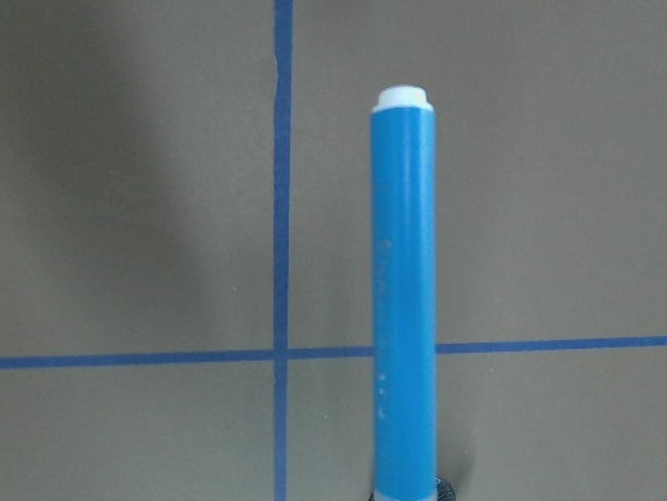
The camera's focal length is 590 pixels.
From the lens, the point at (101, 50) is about 32 cm away.
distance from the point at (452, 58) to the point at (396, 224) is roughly 25 cm
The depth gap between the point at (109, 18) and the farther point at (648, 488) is 25 cm.
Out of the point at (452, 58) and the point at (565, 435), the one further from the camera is the point at (565, 435).
